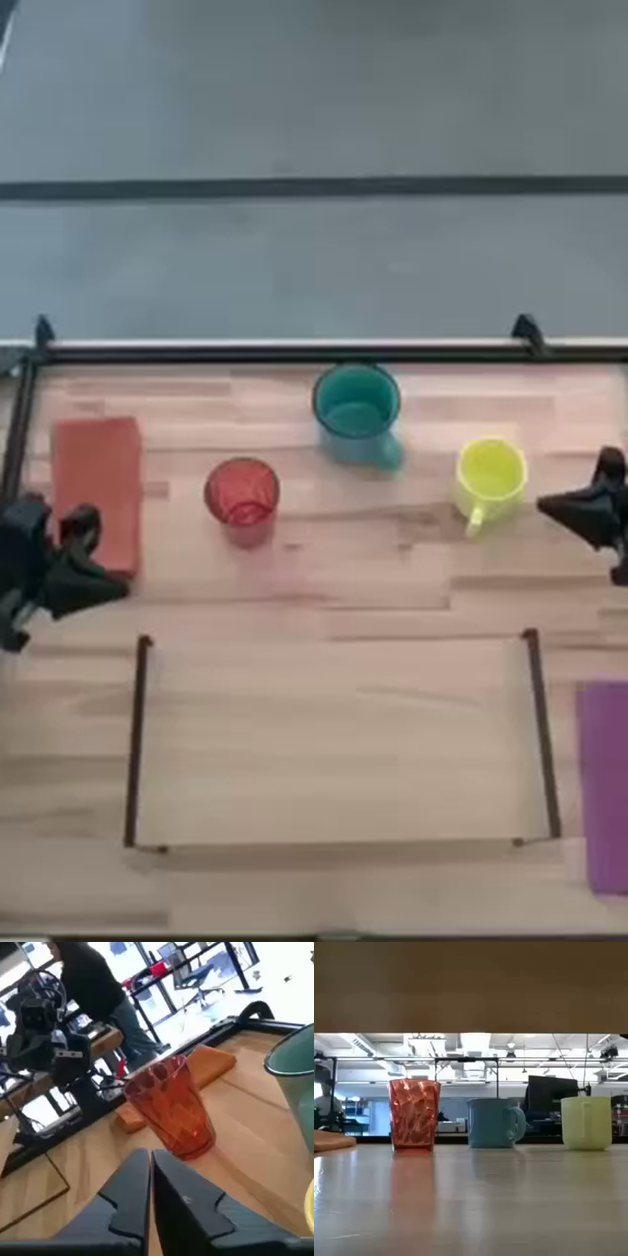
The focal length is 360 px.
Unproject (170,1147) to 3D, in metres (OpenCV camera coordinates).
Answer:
(0.016, 0.063, 0.465)

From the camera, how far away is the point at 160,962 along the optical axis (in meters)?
3.49

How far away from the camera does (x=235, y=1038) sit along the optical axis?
783 millimetres

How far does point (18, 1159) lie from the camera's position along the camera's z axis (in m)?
0.77

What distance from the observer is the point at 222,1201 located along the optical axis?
7.3 centimetres

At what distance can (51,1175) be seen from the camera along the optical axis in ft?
2.11

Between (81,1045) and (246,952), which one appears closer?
(81,1045)

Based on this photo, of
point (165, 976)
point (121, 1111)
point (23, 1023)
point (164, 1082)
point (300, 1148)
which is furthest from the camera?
point (165, 976)

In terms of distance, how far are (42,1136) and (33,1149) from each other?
35 millimetres

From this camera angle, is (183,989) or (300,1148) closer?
(300,1148)

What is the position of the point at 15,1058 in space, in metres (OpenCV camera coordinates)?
(-0.217, -0.062, 0.531)

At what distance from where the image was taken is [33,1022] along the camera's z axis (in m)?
0.58

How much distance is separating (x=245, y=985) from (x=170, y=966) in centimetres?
81.0

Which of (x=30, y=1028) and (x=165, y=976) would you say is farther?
(x=165, y=976)

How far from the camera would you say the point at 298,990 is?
343.7 centimetres

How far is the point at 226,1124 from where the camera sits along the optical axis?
49.4 centimetres

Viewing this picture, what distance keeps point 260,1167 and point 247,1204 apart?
5.2 centimetres

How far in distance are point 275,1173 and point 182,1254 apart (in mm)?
311

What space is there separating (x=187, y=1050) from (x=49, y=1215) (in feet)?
1.50

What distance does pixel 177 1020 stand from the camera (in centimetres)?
361.1

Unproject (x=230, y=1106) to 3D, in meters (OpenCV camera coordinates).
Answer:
(0.105, 0.011, 0.529)

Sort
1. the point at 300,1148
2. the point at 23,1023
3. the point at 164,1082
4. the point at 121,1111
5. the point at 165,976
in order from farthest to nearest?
1. the point at 165,976
2. the point at 121,1111
3. the point at 23,1023
4. the point at 164,1082
5. the point at 300,1148

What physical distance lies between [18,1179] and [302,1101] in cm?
58.8
